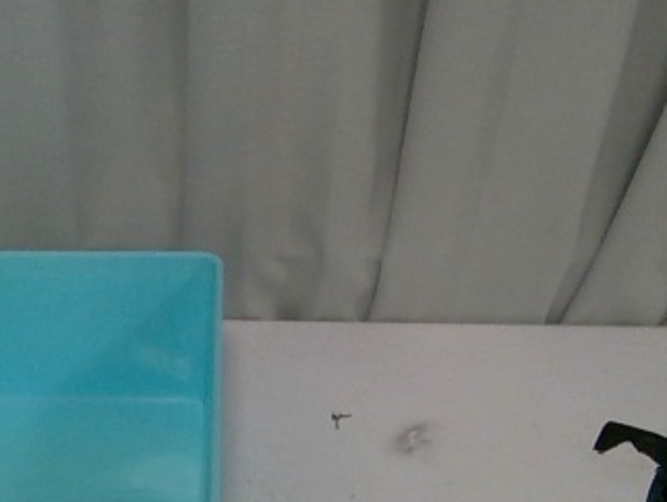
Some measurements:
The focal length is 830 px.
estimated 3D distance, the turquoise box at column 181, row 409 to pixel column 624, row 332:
33.4 centimeters
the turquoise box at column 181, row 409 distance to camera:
50.6 centimeters
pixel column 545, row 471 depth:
49.4 centimeters
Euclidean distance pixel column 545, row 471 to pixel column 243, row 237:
23.8 centimeters
